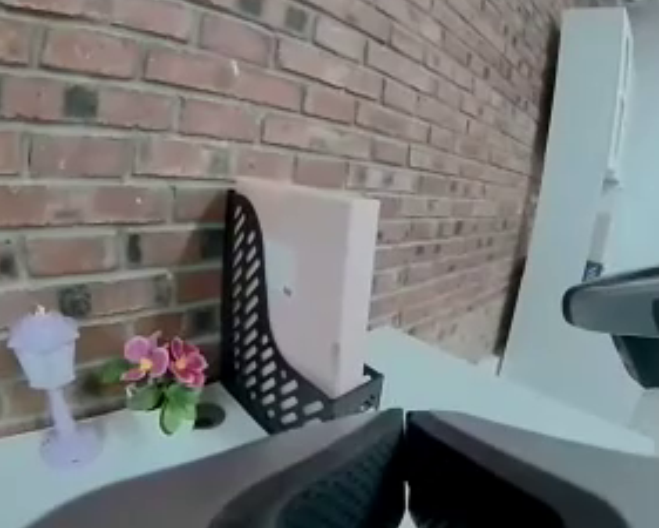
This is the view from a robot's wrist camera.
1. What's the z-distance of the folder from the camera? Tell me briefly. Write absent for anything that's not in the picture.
The camera sees the folder at a depth of 14.7 in.
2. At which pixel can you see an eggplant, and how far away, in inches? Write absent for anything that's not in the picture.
absent
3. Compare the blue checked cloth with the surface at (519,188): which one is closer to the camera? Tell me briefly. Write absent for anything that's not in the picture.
absent
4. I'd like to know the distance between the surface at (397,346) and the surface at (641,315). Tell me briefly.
The straight-line distance between the surface at (397,346) and the surface at (641,315) is 24.5 in.
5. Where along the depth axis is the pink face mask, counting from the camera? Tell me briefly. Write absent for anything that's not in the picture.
absent
